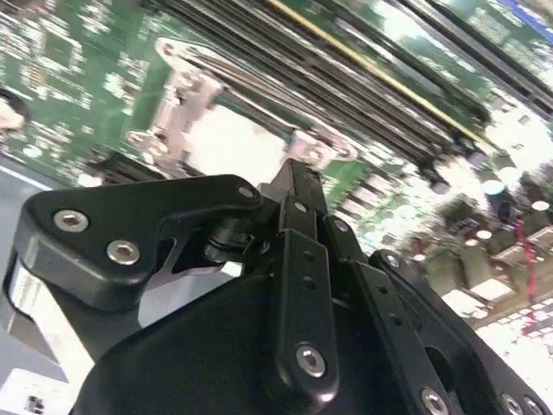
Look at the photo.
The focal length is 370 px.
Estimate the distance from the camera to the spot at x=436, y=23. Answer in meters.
Somewhere near 0.131 meters.
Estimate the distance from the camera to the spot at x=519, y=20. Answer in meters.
Somewhere near 0.132 meters.
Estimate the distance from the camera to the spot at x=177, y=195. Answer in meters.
Somewhere near 0.094 meters.
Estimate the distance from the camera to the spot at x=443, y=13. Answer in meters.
Somewhere near 0.129 meters.
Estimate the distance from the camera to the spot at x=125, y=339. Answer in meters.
Somewhere near 0.061 meters.
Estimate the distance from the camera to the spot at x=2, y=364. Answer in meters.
Somewhere near 0.164 meters.
